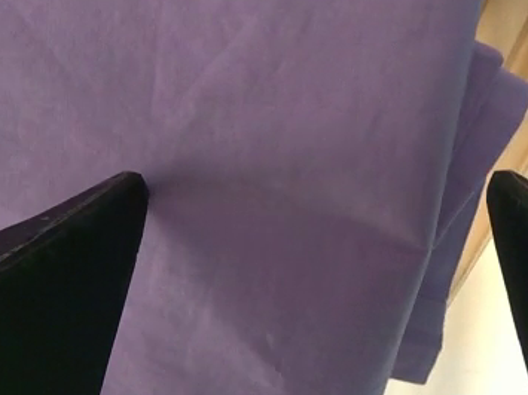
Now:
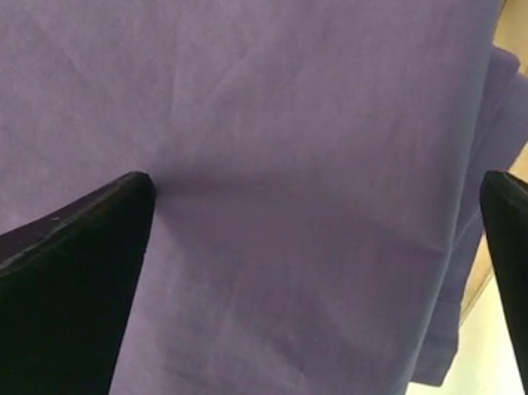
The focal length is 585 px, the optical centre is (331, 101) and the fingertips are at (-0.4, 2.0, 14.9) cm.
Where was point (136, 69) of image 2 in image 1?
[116, 61]
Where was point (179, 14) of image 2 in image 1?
[160, 6]
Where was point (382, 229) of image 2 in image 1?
[363, 225]
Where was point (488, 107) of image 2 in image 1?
[472, 102]
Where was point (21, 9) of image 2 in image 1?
out of view
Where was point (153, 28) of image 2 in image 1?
[134, 21]
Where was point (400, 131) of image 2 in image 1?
[381, 125]
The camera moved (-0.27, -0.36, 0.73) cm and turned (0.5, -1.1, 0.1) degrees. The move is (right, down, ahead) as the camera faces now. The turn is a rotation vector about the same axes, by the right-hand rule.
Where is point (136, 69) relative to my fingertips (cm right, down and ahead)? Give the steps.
Match in image 1: (116, 61)
Lens distortion: small
Without the rotation = (116, 61) rotated by (-0.5, 1.1, -0.1) degrees = (129, 67)
Parallax in x = 129 - 136 = -7 px, too small to triangulate
Estimated depth ~ 15.3 cm
Right of the camera = (x - centre x) * depth / focal length = (136 - 331) * 15.3 / 585 = -5.1 cm
Down from the camera = (y - centre y) * depth / focal length = (69 - 101) * 15.3 / 585 = -0.8 cm
Offset = (right, down, depth) - fingertips = (-5.1, -0.8, 15.3) - (-0.4, 2.0, 14.9) = (-4.7, -2.8, 0.4) cm
Would the fingertips close on that exact spot? no
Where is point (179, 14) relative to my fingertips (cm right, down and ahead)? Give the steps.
Match in image 1: (160, 6)
Lens distortion: small
Without the rotation = (160, 6) rotated by (-0.5, 1.1, -0.1) degrees = (172, 12)
Parallax in x = 172 - 179 = -7 px, too small to triangulate
Estimated depth ~ 15.2 cm
Right of the camera = (x - centre x) * depth / focal length = (179 - 331) * 15.2 / 585 = -3.9 cm
Down from the camera = (y - centre y) * depth / focal length = (14 - 101) * 15.2 / 585 = -2.3 cm
Offset = (right, down, depth) - fingertips = (-3.9, -2.3, 15.2) - (-0.4, 2.0, 14.9) = (-3.5, -4.3, 0.3) cm
Would the fingertips close on that exact spot? no
